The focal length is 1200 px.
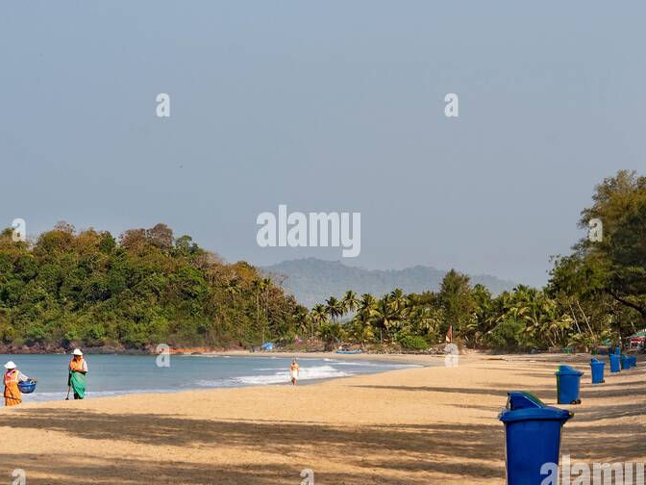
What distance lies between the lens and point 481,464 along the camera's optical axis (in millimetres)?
18147

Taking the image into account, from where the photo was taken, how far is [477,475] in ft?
54.2

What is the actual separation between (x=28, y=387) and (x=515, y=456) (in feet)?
94.9

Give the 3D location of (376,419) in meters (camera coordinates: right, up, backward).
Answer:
(1.33, -4.39, -29.81)

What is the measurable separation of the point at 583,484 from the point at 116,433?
40.7 ft

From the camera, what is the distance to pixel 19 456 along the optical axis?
1920 centimetres

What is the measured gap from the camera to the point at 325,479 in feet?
54.1

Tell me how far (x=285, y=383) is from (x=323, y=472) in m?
46.8

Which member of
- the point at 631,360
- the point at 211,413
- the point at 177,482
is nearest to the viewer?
the point at 177,482

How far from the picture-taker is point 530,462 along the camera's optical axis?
513 inches

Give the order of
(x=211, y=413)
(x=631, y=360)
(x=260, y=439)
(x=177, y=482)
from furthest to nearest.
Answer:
(x=631, y=360), (x=211, y=413), (x=260, y=439), (x=177, y=482)

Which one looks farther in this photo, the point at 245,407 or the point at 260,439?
the point at 245,407

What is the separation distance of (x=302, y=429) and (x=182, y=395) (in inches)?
664

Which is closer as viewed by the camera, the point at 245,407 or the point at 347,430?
the point at 347,430

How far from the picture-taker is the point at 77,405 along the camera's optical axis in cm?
3390

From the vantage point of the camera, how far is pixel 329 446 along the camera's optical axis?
2185 cm

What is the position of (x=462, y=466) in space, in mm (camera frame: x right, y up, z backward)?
(2103, -3362, -18019)

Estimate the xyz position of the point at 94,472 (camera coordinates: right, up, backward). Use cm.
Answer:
(-327, -329, -1711)

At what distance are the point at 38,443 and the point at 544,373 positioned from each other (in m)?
51.4

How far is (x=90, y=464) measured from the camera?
1817 centimetres

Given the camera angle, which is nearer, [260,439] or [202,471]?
[202,471]

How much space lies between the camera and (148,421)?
2805 cm

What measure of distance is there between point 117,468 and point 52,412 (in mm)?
13127
